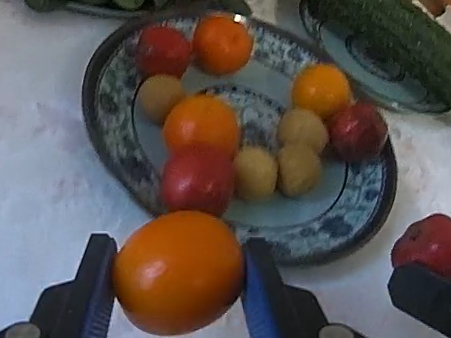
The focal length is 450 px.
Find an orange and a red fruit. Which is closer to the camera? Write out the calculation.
Orange: at (178, 273), depth ≈ 10.1 cm
Red fruit: at (433, 243), depth ≈ 14.1 cm
Compare the depths: 10.1 < 14.1
Closer: orange
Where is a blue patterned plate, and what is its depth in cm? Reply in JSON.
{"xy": [318, 227], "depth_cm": 20.8}
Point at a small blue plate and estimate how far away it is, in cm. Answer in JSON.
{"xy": [383, 83], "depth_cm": 31.3}
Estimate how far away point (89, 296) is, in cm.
9.0
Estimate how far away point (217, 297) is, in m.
0.103
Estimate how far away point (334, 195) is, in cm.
22.5
